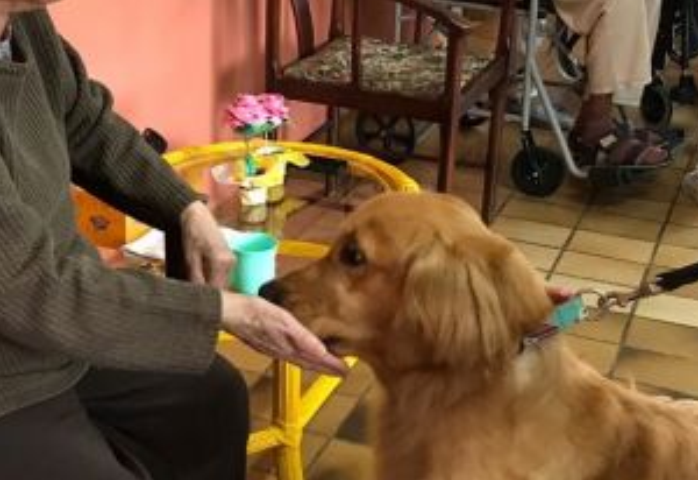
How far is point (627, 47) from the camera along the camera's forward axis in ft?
11.6

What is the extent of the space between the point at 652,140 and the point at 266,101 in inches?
61.0

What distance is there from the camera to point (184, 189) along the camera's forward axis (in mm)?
1736

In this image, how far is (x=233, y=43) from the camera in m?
3.21

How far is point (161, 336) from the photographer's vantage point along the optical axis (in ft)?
4.50

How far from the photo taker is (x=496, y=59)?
3246mm

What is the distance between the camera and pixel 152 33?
2778 mm

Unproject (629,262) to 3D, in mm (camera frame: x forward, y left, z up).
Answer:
(3236, -735, -56)

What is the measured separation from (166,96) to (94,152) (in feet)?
4.09

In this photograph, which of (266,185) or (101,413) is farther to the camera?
(266,185)

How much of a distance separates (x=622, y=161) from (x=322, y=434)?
1.65 metres

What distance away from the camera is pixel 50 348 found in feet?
4.33

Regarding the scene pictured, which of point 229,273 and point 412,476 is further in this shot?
point 229,273

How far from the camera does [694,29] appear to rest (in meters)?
4.35

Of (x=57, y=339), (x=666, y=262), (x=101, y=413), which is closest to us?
(x=57, y=339)

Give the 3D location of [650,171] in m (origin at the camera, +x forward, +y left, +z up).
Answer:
(3.68, -0.90, 0.21)

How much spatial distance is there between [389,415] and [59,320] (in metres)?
0.44

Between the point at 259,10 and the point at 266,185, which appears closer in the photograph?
the point at 266,185

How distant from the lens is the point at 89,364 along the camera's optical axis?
144 cm

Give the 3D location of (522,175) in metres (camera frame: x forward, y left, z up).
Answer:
(3.66, -0.52, 0.19)

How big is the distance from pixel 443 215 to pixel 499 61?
1.92 metres

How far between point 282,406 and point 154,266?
317 mm

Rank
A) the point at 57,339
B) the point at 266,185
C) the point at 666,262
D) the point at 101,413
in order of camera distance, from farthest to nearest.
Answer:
the point at 666,262 → the point at 266,185 → the point at 101,413 → the point at 57,339
